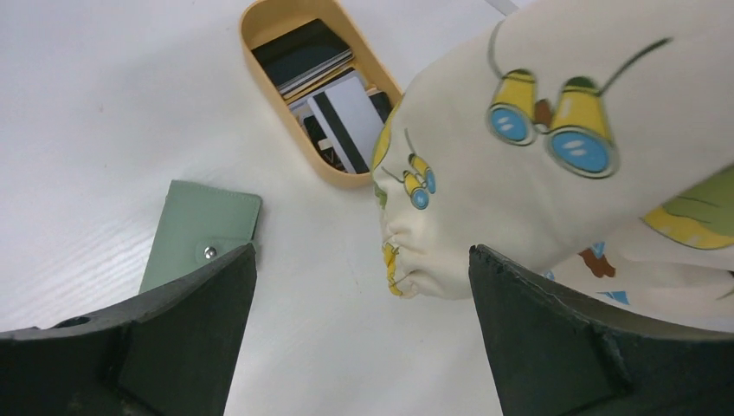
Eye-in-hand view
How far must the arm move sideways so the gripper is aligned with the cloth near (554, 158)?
5.4 cm to the right
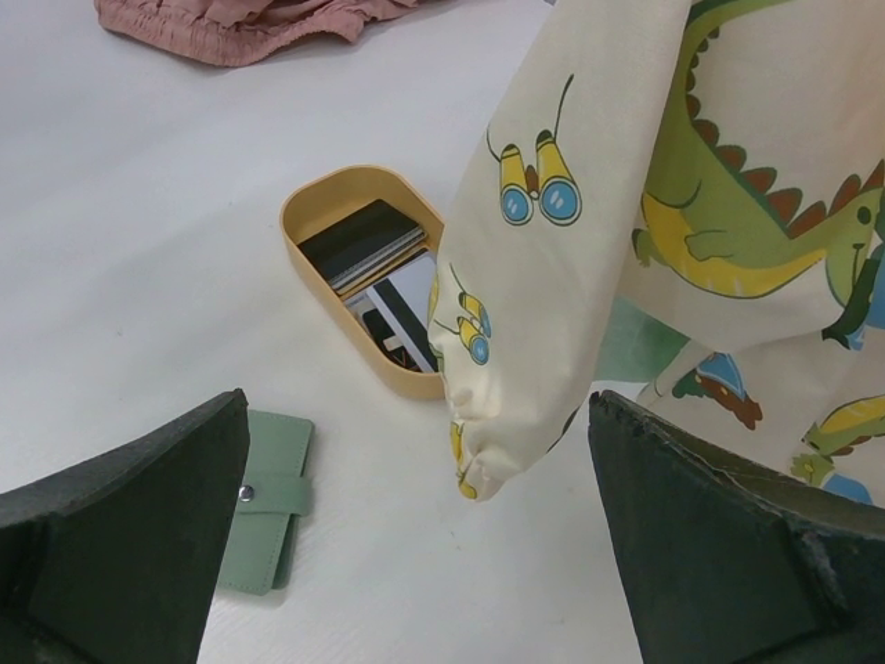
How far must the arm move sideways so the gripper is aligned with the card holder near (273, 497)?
8.5 cm to the left
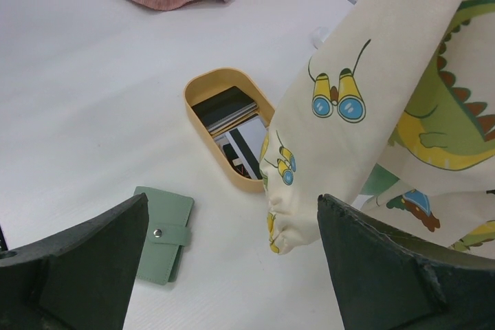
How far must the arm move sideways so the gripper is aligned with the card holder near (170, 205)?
7.5 cm to the left
